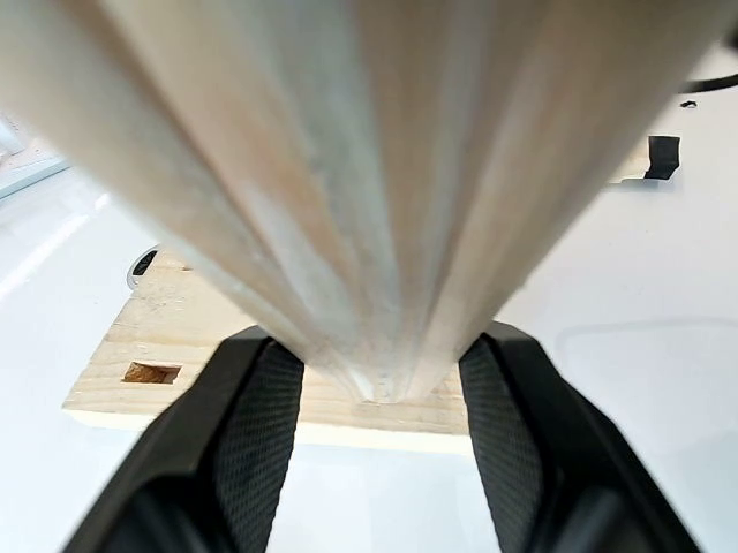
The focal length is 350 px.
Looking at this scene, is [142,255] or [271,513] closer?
[271,513]

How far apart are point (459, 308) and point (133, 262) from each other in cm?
31.1

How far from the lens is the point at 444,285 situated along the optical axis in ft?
0.202

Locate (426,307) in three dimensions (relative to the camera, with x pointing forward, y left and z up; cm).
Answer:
(6.5, -0.9, -0.1)

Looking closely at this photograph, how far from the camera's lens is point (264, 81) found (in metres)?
0.038

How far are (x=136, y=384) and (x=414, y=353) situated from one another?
0.161 meters

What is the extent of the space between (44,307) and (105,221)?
0.099 m

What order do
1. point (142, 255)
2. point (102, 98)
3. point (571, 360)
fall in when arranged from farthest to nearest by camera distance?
point (142, 255) → point (571, 360) → point (102, 98)

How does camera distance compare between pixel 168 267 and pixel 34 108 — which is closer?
pixel 34 108

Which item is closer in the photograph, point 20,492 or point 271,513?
point 271,513

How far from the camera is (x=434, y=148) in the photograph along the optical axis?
1.71 inches

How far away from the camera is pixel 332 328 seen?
71 millimetres

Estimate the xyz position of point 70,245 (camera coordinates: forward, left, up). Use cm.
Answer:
(32.2, 28.2, 5.1)

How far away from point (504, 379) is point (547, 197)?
1.25 inches

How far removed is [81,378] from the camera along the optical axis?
18.1cm

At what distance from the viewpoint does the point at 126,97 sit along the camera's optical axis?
0.038 meters

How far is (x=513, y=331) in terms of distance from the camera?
74mm

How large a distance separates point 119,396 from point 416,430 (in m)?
0.145

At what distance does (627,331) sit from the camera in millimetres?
183

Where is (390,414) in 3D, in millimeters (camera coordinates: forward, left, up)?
(134, -5, -44)

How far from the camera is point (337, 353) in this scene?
7.8 cm

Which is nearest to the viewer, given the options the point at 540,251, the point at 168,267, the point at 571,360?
the point at 540,251
